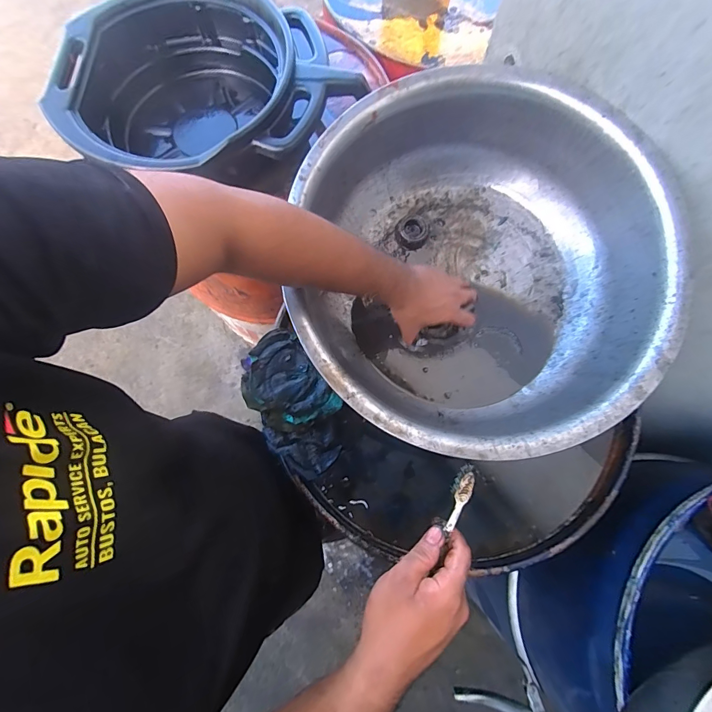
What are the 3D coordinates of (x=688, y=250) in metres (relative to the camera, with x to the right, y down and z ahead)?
(0.498, -0.158, 0.548)

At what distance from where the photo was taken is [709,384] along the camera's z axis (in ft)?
2.212

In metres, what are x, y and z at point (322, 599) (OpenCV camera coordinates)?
(-0.118, 0.856, 1.289)

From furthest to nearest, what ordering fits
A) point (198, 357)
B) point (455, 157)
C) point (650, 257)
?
point (198, 357) → point (455, 157) → point (650, 257)

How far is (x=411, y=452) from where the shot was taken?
693mm

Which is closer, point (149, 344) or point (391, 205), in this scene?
point (391, 205)

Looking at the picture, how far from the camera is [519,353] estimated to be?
22.75 inches

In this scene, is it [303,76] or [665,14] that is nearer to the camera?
[665,14]

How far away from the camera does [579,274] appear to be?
0.596 metres

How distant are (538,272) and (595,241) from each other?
0.091m

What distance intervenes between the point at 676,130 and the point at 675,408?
56.5 centimetres

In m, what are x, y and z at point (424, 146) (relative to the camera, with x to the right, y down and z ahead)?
(0.109, -0.334, 0.585)

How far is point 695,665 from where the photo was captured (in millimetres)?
399

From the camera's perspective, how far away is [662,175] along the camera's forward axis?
477 millimetres

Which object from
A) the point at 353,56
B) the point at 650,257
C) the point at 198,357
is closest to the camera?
the point at 650,257

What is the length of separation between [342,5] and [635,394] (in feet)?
3.206

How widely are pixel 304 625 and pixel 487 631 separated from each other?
636mm

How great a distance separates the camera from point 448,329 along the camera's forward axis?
1.867 feet

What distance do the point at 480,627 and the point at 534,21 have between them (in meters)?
1.612

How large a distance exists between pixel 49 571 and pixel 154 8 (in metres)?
0.862

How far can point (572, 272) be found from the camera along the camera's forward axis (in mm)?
602

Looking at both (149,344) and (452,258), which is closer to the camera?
(452,258)

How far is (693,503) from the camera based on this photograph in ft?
1.664
